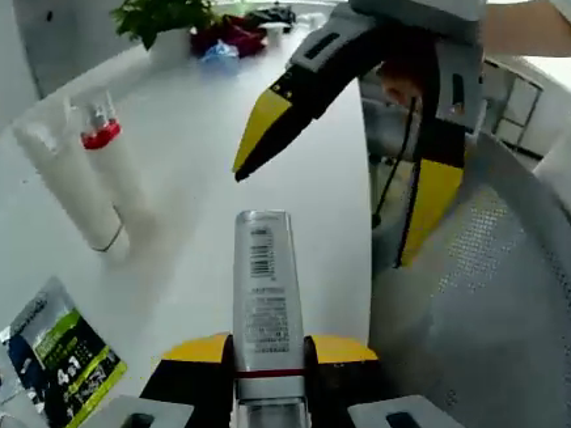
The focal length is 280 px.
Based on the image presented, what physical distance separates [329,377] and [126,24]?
3.254ft

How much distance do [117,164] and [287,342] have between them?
23.2 centimetres

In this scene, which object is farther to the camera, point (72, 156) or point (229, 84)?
point (229, 84)

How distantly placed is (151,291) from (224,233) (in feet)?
0.331

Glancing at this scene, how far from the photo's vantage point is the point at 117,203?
0.256 metres

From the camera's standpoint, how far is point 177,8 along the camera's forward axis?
585 mm

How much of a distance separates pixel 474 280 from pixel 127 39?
108.64 inches

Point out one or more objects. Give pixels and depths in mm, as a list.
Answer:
- curved white table [195,130]: 448 mm
- printed label [267,293]: 110 mm
- red collar [101,135]: 205 mm
- white plastic tube [71,186]: 175 mm
- glossy green-and-black sachet [60,357]: 173 mm

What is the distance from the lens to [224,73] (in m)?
0.666

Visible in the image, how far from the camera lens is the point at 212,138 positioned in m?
0.429

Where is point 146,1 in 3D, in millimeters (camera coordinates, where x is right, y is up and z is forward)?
(-412, 664, 586)

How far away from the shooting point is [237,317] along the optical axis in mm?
106

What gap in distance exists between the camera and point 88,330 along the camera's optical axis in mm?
201

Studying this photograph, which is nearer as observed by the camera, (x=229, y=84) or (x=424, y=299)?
(x=424, y=299)

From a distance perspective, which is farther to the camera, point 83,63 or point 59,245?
point 83,63

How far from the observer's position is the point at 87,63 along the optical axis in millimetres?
1922

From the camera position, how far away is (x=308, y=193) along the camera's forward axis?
1.123 feet

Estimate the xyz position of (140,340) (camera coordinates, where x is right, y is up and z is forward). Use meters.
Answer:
(-0.128, -0.115, 0.206)
